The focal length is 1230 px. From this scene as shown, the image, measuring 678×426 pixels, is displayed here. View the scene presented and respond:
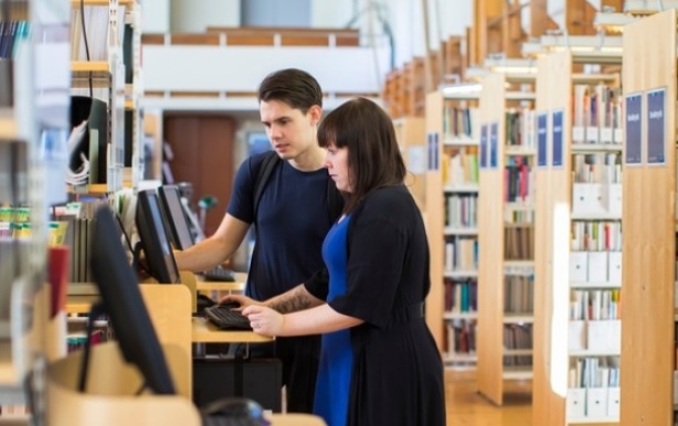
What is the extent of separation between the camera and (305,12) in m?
22.4

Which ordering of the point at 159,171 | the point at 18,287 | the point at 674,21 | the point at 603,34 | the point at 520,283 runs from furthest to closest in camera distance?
the point at 159,171 → the point at 520,283 → the point at 603,34 → the point at 674,21 → the point at 18,287

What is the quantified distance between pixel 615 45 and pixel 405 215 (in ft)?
12.8

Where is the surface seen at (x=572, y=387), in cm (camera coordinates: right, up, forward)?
(127, -95, 667)

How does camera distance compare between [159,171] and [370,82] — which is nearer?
[159,171]

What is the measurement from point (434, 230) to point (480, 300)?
1394 millimetres

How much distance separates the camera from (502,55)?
27.3 ft

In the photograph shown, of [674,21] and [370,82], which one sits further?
[370,82]

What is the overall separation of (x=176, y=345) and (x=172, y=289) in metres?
0.59

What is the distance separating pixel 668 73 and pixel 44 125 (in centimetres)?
319

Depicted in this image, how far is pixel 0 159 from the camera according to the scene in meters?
2.30

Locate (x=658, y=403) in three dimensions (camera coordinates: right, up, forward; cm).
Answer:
(129, -77, 495)

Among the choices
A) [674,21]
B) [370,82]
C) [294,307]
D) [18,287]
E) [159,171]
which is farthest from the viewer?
[370,82]

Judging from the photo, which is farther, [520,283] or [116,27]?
[520,283]

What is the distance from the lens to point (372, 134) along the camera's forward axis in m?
3.29

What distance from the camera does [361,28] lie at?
20.0 meters

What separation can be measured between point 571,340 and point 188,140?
13027mm

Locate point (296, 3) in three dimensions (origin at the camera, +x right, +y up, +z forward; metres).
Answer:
(-0.78, 3.82, 22.38)

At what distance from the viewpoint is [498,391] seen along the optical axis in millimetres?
8034

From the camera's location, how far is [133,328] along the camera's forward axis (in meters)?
2.18

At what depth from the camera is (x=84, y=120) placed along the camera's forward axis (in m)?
3.97

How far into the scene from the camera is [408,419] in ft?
10.9

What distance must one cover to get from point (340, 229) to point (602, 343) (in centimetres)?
375
